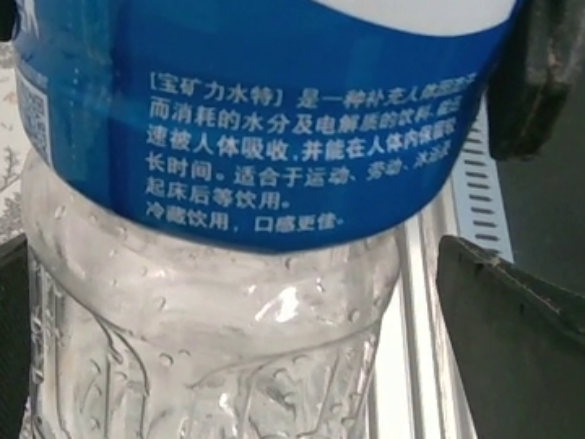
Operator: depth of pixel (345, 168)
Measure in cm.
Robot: 6.1 cm
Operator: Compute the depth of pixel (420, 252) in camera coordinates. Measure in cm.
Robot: 46.6 cm
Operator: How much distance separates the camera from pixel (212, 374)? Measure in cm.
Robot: 8.5 cm
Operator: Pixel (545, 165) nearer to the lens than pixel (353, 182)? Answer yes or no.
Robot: no
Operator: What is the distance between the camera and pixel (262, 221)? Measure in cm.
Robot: 6.4 cm
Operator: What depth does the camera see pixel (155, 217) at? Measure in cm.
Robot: 6.6 cm
